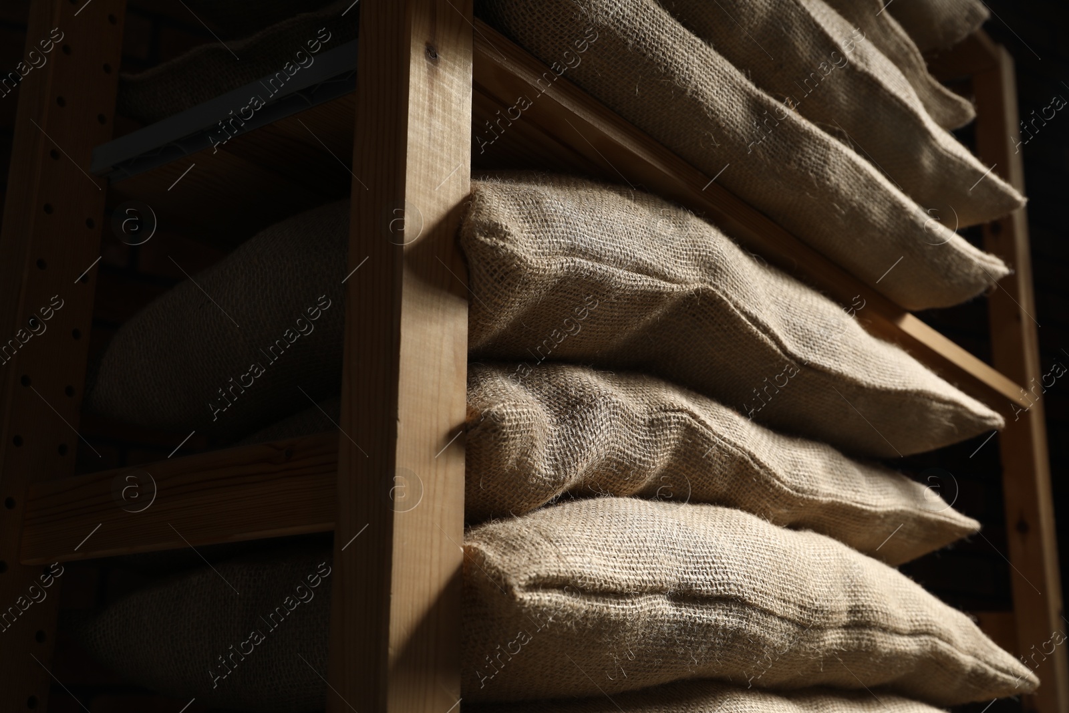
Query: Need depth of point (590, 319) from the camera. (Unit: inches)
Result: Approx. 49.2 in
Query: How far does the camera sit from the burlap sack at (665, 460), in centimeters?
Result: Approx. 131.9 cm
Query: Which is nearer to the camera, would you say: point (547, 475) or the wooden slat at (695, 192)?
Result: Point (547, 475)
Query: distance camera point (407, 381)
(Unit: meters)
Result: Approx. 1.086 m
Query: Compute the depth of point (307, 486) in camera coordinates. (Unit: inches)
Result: Approx. 44.8 in
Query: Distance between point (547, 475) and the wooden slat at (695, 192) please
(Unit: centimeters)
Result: Approx. 36.3 cm
